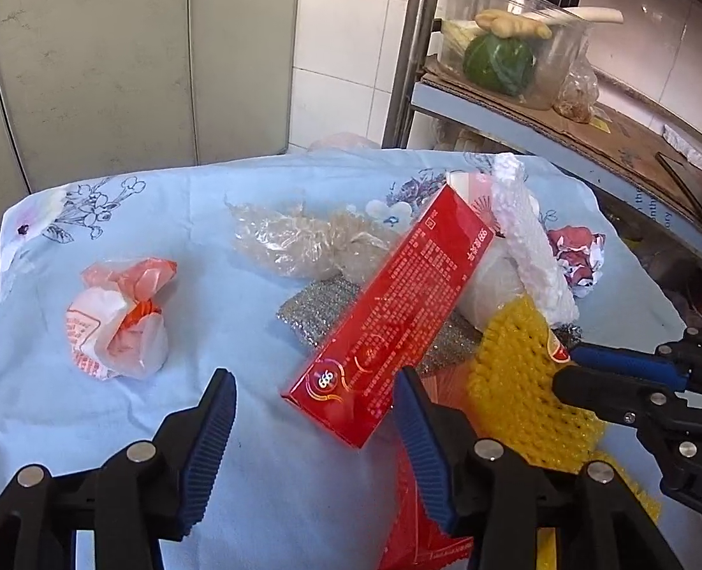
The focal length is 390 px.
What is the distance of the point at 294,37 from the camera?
0.913 m

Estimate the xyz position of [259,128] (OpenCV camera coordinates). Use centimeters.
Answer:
(-24.4, -43.0, 99.5)

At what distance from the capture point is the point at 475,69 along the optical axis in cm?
44.0

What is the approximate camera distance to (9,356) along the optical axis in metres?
0.156

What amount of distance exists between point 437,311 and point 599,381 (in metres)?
0.083

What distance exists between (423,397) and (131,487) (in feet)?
0.254

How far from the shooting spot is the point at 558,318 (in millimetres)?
187

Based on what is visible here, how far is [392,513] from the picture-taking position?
153 millimetres

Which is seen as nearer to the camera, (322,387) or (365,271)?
(322,387)

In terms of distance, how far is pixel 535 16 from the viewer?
38.0 centimetres

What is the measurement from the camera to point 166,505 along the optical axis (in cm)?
6.3

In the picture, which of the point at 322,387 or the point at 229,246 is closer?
the point at 322,387

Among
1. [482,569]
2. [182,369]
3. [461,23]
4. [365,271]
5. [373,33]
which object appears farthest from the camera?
[373,33]

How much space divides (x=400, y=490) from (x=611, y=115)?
0.767 m

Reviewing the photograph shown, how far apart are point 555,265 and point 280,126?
104.6 centimetres

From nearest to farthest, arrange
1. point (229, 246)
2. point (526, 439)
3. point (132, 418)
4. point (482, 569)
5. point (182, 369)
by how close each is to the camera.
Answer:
point (482, 569), point (526, 439), point (132, 418), point (182, 369), point (229, 246)

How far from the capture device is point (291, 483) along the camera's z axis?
0.156 meters

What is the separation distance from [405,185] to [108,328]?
0.800 feet

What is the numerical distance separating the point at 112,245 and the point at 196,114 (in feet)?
2.143

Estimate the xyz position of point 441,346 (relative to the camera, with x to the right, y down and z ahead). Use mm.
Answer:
(49, 33, 208)

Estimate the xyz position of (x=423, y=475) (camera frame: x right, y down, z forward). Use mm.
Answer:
(18, 46, 87)

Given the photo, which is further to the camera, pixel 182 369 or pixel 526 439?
pixel 182 369

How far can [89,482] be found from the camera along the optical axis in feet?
0.213
